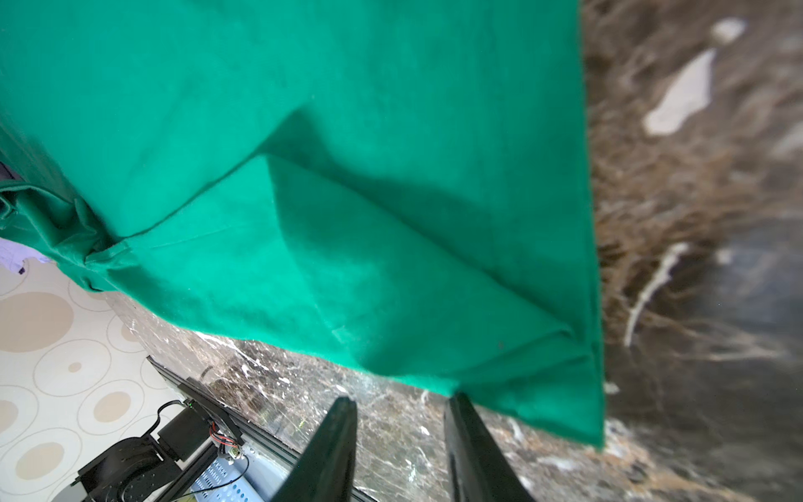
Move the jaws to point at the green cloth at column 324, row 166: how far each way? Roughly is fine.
2 centimetres left and 7 centimetres up

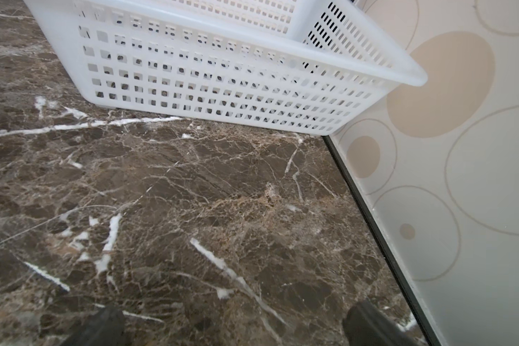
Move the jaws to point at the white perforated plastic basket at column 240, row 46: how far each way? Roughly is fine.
0 centimetres right and 9 centimetres up

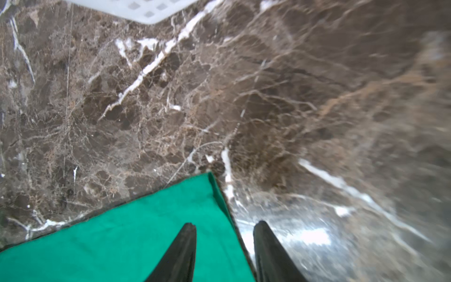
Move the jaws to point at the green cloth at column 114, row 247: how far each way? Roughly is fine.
12 centimetres left and 8 centimetres down

